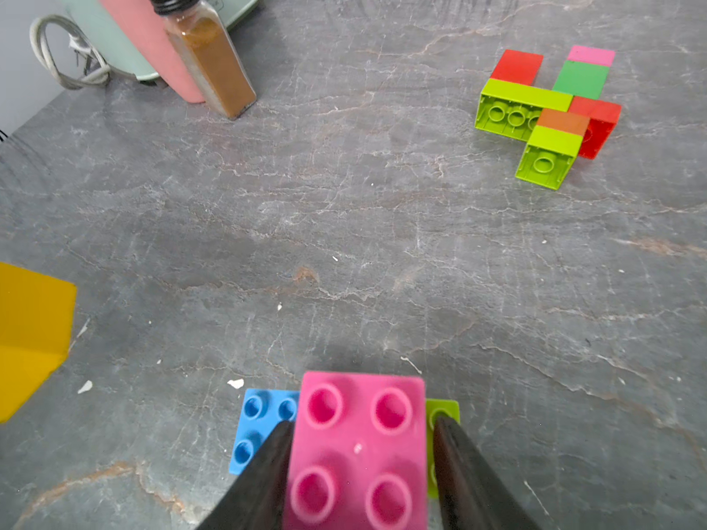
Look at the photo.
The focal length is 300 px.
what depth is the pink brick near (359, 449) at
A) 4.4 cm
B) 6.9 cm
B
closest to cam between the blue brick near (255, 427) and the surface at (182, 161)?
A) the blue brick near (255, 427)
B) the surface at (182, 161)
A
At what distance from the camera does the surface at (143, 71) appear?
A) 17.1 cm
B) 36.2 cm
B
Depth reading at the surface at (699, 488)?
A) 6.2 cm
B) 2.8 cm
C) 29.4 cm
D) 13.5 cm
D
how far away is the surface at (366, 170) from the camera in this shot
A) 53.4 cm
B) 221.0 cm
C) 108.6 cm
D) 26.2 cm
D
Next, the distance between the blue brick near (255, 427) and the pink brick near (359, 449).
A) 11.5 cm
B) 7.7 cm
B
